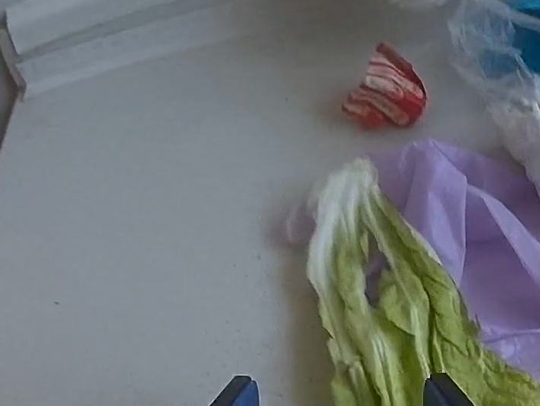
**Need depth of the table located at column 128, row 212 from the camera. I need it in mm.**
Around 275 millimeters

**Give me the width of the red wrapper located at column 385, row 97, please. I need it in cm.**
Around 3.7 centimeters

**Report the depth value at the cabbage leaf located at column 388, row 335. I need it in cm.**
Around 20.8 centimeters

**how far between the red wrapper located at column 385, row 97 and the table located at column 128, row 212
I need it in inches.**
Around 5.7 inches

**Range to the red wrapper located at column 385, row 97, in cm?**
Around 28.8 centimeters

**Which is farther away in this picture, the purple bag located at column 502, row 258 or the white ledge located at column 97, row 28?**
The white ledge

